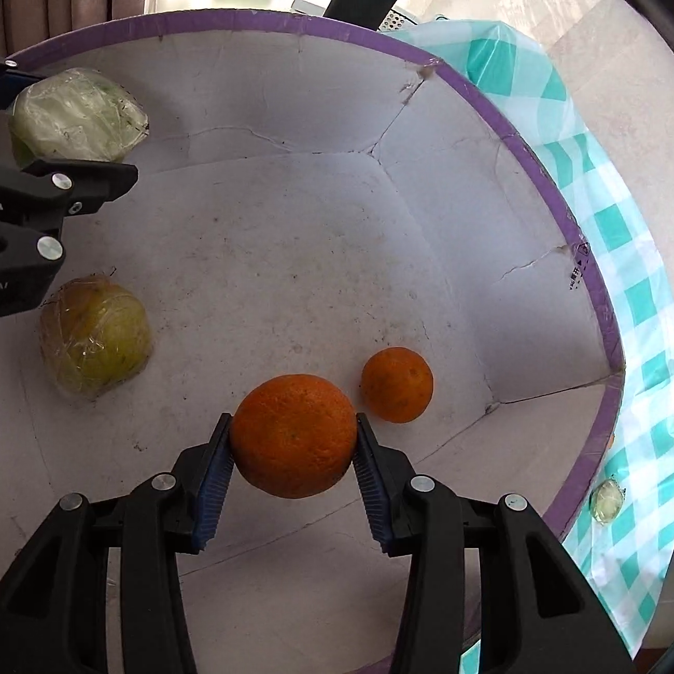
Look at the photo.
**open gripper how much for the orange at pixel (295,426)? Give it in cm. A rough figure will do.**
Looks like 4 centimeters.

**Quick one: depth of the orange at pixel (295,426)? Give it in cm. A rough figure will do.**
That's 10 centimeters.

